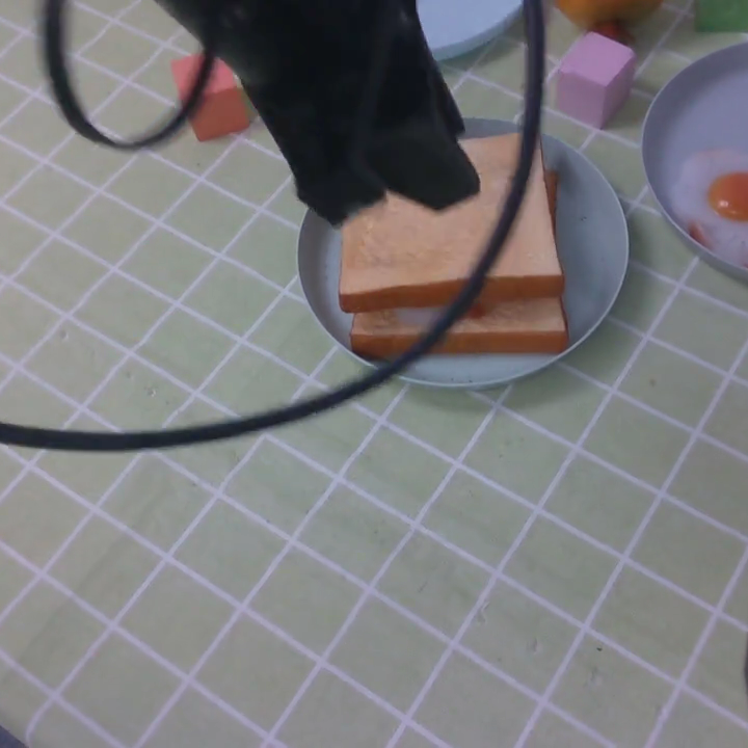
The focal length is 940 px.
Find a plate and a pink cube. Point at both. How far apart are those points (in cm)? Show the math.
Plate: at (591, 229), depth ≈ 54.4 cm
Pink cube: at (596, 77), depth ≈ 56.1 cm
Difference in the image plane ≈ 9.3 cm
Depth difference = 56.1 - 54.4 = 1.7 cm
Straight-line distance = sqrt(difference in the image plane^2 + depth difference^2) = sqrt(9.3^2 + 1.7^2) = 9.5 cm
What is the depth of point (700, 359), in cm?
50.4
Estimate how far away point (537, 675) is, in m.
0.43
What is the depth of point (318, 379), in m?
0.51
